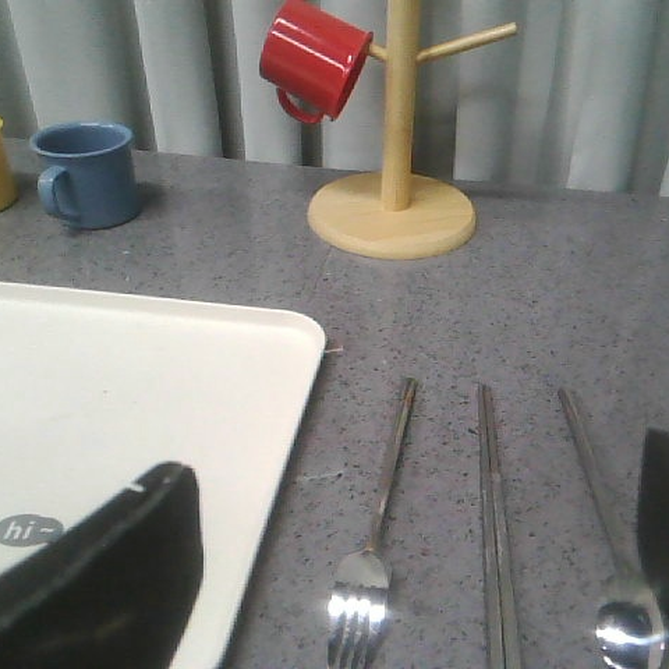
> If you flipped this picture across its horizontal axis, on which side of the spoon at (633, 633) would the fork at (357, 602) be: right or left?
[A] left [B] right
A
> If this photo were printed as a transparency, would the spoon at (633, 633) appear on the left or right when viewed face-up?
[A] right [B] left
A
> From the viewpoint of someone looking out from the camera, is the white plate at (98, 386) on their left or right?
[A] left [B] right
A
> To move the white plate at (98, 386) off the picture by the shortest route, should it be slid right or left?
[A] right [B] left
B
